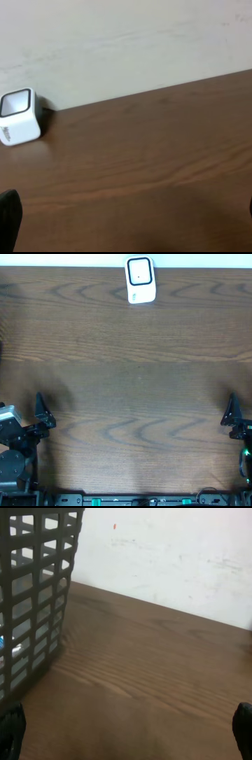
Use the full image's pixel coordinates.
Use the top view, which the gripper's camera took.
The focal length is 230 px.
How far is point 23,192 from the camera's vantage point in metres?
0.36

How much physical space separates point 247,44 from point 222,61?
2.81 inches

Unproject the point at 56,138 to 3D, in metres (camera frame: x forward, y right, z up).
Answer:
(0.483, -0.146, -0.026)

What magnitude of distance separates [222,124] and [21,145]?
0.41m

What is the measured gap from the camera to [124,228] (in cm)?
27.0

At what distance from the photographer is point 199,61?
1.826ft

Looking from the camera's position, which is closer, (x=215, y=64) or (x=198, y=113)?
(x=198, y=113)

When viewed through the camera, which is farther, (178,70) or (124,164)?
(178,70)

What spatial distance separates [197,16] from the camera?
0.51 m

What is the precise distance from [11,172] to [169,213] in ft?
0.97

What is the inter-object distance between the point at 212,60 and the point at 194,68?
4.8 centimetres

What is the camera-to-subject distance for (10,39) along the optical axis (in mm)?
512

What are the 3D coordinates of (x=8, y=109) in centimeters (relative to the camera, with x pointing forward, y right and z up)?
(49.6, -25.4, 3.5)

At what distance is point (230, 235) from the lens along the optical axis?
9.19 inches

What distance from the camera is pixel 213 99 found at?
478mm

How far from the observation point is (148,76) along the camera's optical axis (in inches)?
22.36
